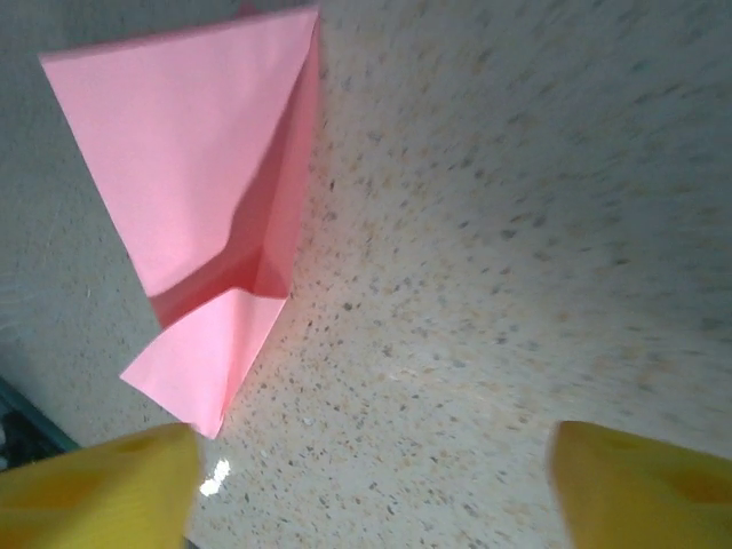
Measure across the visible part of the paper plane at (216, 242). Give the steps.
True span ≈ 14.8 cm
Edges: (178, 33), (242, 381)
Span in pixels = √((242 - 178)² + (381 - 33)²) = 354 px
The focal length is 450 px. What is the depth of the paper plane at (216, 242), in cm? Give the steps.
Distance from the camera = focal length · true span / span in pixels = 450 · 14.8 / 354 = 18.8 cm
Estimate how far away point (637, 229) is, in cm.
12.0
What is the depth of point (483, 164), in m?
0.141
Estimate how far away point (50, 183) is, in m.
0.321
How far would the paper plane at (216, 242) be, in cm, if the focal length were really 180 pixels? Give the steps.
Distance from the camera = focal length · true span / span in pixels = 180 · 14.8 / 354 = 7.5 cm
